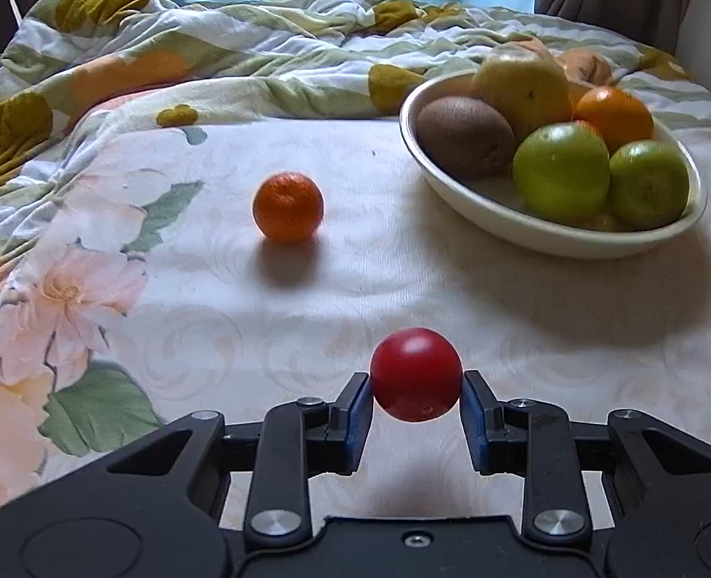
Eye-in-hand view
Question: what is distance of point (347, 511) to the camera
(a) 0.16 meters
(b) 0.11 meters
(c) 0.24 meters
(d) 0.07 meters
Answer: (a) 0.16 meters

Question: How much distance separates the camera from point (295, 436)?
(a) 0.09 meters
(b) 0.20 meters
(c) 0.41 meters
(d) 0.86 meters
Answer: (a) 0.09 meters

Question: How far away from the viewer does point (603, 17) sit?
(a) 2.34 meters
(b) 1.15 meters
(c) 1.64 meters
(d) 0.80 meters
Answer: (b) 1.15 meters

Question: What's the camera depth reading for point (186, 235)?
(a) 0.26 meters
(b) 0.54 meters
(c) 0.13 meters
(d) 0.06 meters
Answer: (a) 0.26 meters

